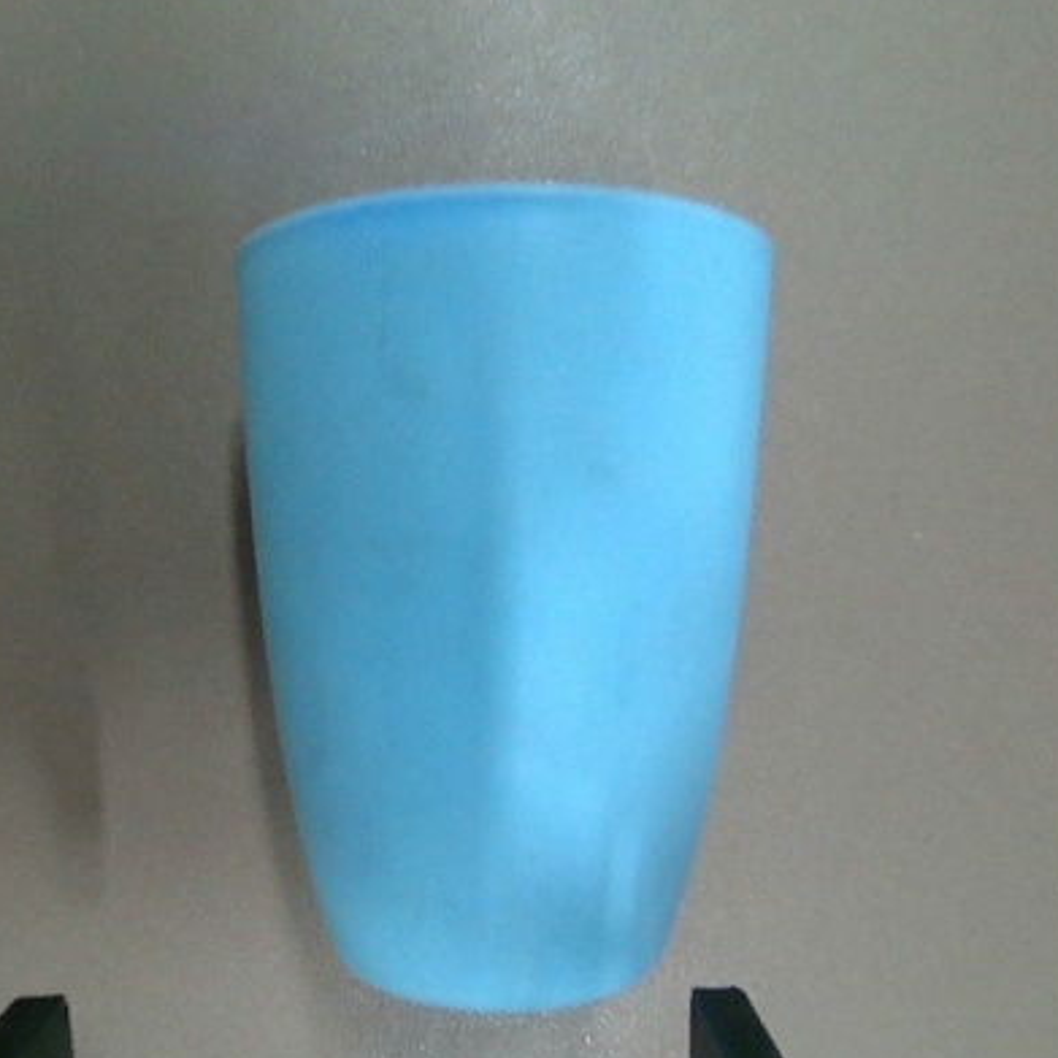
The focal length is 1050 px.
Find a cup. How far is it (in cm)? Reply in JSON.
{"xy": [504, 380], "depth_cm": 12.8}
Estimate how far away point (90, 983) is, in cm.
19.3
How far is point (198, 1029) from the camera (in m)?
0.193
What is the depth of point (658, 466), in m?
0.136
